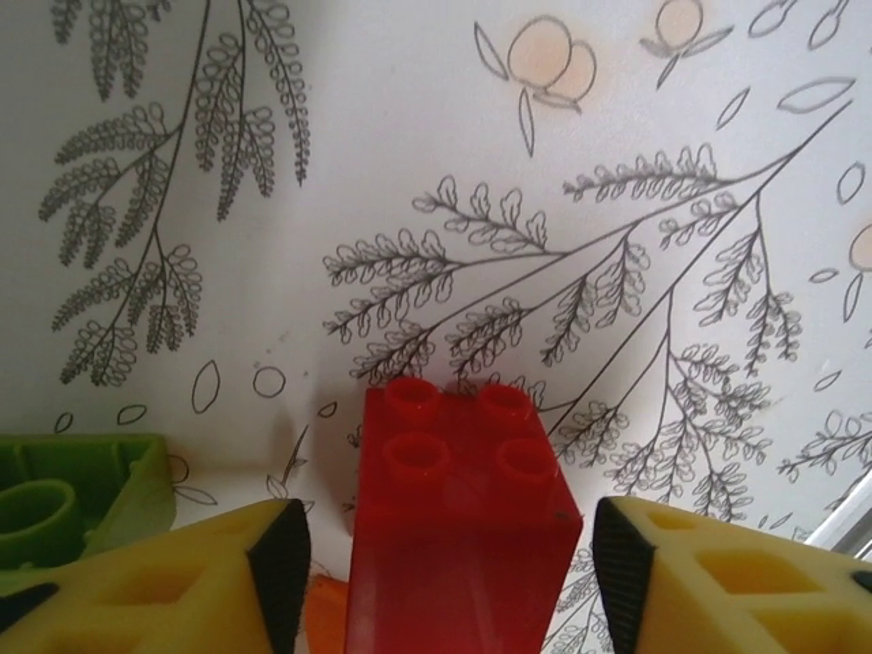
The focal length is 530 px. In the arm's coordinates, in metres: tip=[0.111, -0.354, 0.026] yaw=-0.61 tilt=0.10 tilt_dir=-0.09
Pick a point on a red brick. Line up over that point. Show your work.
Red brick: pixel (457, 532)
Where the gripper would land: (450, 522)
Offset right in the image ≈ -0.001 m
Offset up in the image ≈ 0.015 m
Image right, in the arm's axes = (cos(yaw), sin(yaw)) = (cos(-0.61), sin(-0.61)) = (0.820, -0.573)
Image up, in the arm's axes = (-sin(yaw), cos(yaw)) = (0.573, 0.820)
Move = offset right · image right + offset up · image up = -0.001 · (0.820, -0.573) + 0.015 · (0.573, 0.820) = (0.008, 0.013) m
Goal = tip + move = (0.111, -0.354) + (0.008, 0.013) = (0.119, -0.341) m
Length of the move = √(0.008² + 0.013²) = 0.015 m
Lined up before moving (within 0.02 m)? 0.015 < 0.02, so yes
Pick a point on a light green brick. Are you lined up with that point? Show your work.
Light green brick: pixel (61, 499)
Where the gripper would land: (450, 522)
Offset right in the image ≈ -0.063 m
Offset up in the image ≈ 0.011 m
Image right, in the arm's axes = (cos(yaw), sin(yaw)) = (cos(-0.61), sin(-0.61)) = (0.820, -0.573)
Image up, in the arm's axes = (-sin(yaw), cos(yaw)) = (0.573, 0.820)
Move = offset right · image right + offset up · image up = -0.063 · (0.820, -0.573) + 0.011 · (0.573, 0.820) = (-0.045, 0.045) m
Goal = tip + move = (0.111, -0.354) + (-0.045, 0.045) = (0.066, -0.309) m
Length of the move = √((-0.045)² + 0.045²) = 0.064 m
Lined up (within 0.02 m)? 0.064 ≥ 0.02, so no
